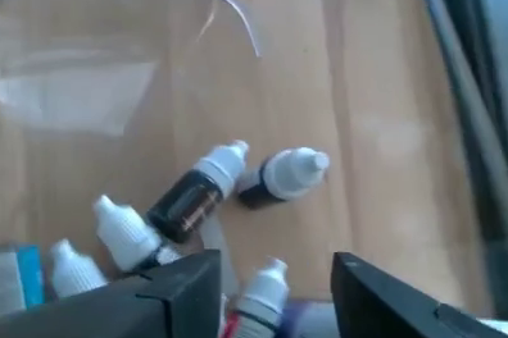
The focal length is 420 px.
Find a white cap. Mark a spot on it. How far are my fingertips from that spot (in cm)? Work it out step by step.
Where the fingertips would meet: pixel (283, 266), depth ≈ 10.9 cm
White cap: pixel (130, 238), depth ≈ 13.5 cm
Forward = object depth - fingertip depth = 13.5 - 10.9 = 2.6 cm
Right of the fingertips ≈ -4.7 cm
Down from the fingertips ≈ -0.4 cm
Distance = √(forward² + right² + down²) = √(2.6² + (-4.7)² + (-0.4)²) = 5.4 cm
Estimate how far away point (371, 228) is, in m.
0.207
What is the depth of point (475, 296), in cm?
23.1
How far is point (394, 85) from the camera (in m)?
0.234
